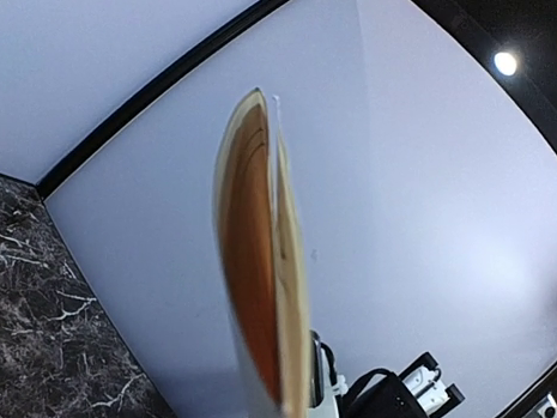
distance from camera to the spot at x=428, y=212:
767 mm
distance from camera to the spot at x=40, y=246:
677 mm
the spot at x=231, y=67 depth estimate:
879 mm
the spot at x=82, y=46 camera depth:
642 mm
